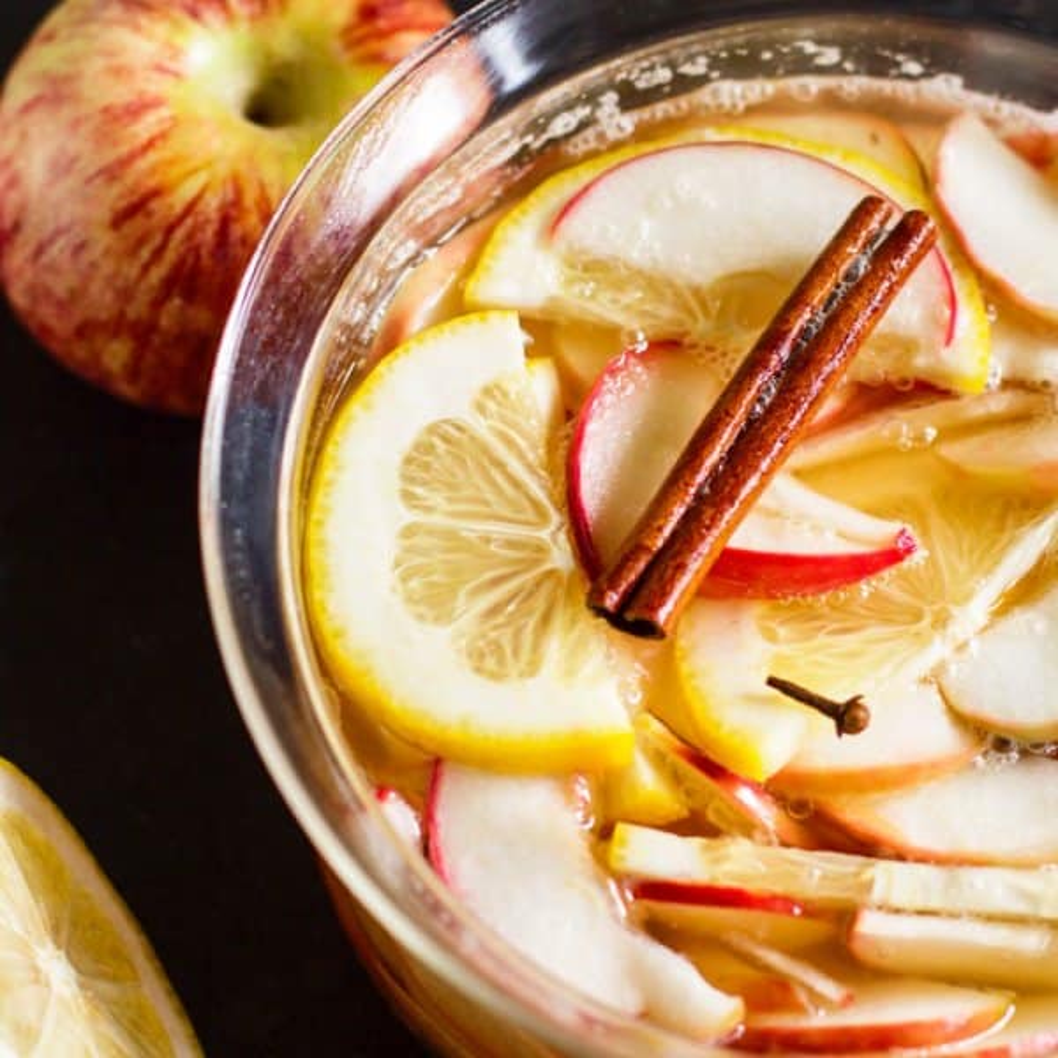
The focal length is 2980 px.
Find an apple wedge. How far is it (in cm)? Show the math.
Location: (734, 226)
Edge pixels: (575, 194), (949, 272)
Apparent size = √((949 − 575)² + (272 − 194)²) = 382 px
Actual size ≈ 5.7 cm
Depth = focal length × actual size / apparent size = 2980 × 5.7 / 382 = 44.5 cm
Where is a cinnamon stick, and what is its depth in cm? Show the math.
Location: (764, 438)
Edge pixels: (623, 628), (926, 216)
Apparent size = √((926 − 623)² + (628 − 216)²) = 511 px
Actual size ≈ 7.2 cm
Depth = focal length × actual size / apparent size = 2980 × 7.2 / 511 = 42.0 cm
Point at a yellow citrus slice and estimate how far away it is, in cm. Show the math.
Location: (723, 298)
Edge pixels: (487, 245), (984, 312)
Apparent size = √((984 − 487)² + (312 − 245)²) = 501 px
Actual size ≈ 7.4 cm
Depth = focal length × actual size / apparent size = 2980 × 7.4 / 501 = 44.0 cm
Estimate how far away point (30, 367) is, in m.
0.513
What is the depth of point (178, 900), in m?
0.466
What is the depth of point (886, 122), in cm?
47.0
